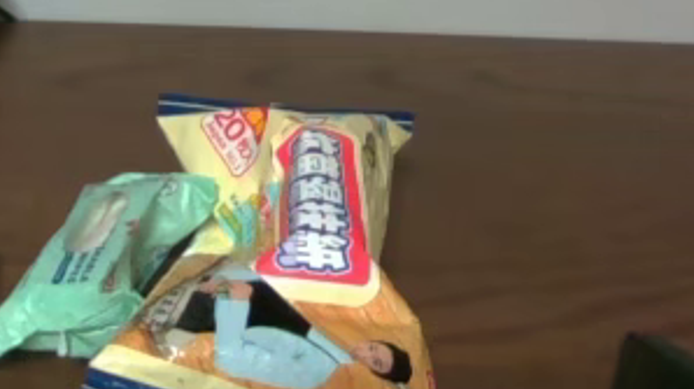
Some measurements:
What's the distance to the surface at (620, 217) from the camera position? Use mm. 439 millimeters or so.
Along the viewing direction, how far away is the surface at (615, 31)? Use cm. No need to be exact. Roughly 64 centimeters from the viewpoint.
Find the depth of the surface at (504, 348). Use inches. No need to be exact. I'd estimate 14 inches.
